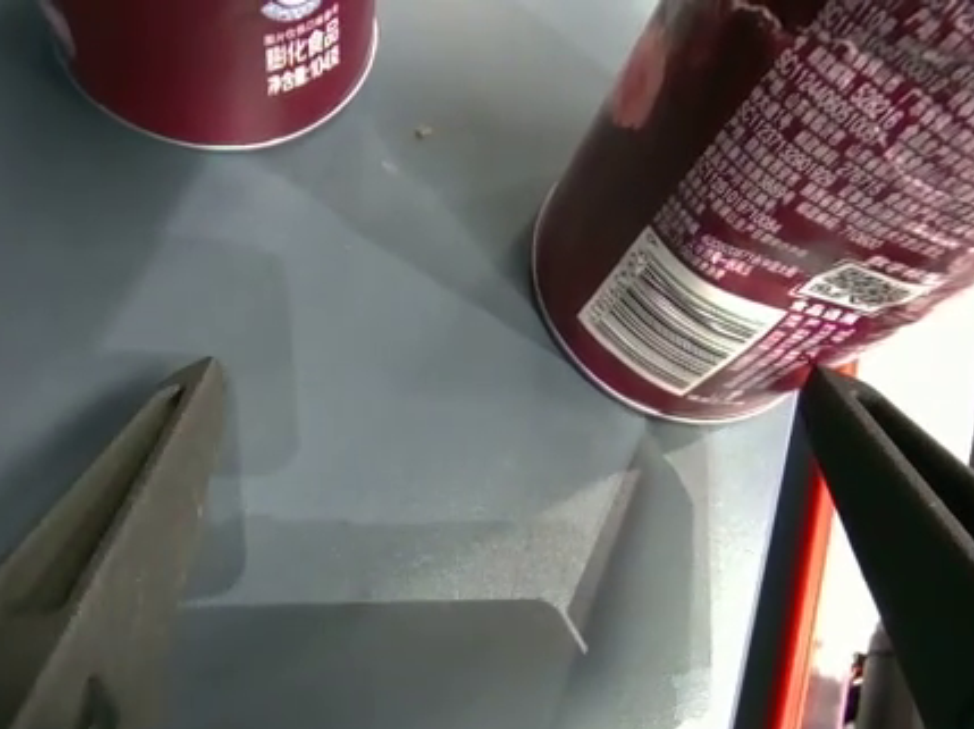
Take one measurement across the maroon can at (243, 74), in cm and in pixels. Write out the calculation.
Real span ≈ 5.7 cm
Opposite edges: (71, 74), (366, 74)
Apparent span = 366 - 71 = 295 px
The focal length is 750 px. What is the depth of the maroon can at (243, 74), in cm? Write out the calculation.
Distance = focal length · real span / apparent span = 750 · 5.7 / 295 = 14.5 cm
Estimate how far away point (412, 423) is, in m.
0.14
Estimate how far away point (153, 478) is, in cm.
9.5
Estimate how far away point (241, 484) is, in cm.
13.2
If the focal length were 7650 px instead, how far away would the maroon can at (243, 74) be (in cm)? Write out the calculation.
Distance = focal length · real span / apparent span = 7650 · 5.7 / 295 = 147.8 cm
